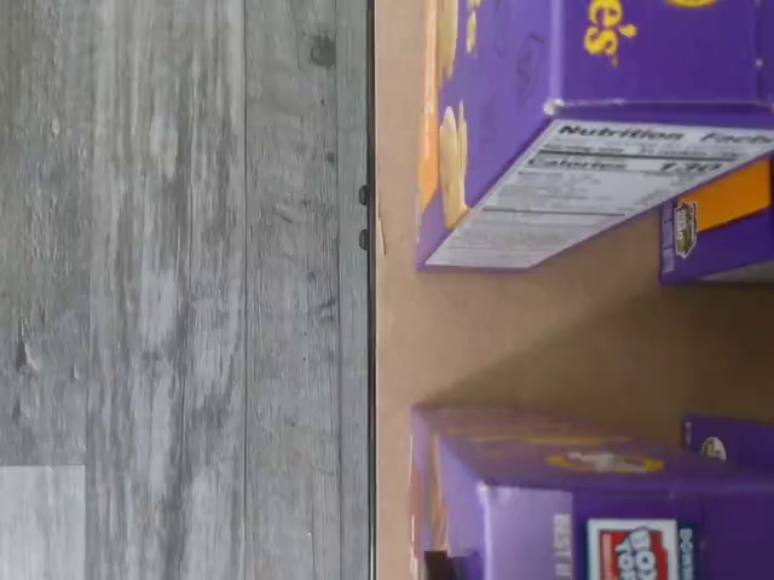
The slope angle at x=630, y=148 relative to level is 90 deg.
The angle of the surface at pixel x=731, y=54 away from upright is 89 deg.
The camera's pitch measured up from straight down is 6 deg.
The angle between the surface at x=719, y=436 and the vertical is 2 deg.
